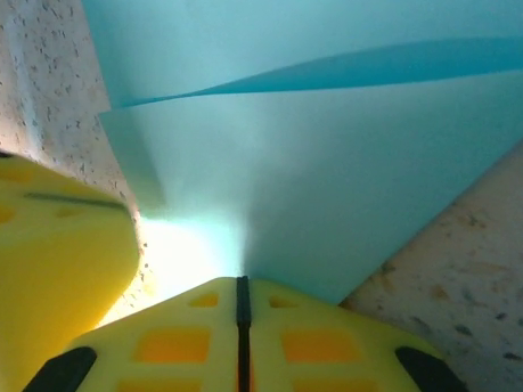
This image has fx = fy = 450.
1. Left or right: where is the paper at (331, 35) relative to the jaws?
right
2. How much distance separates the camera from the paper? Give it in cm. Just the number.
6.4
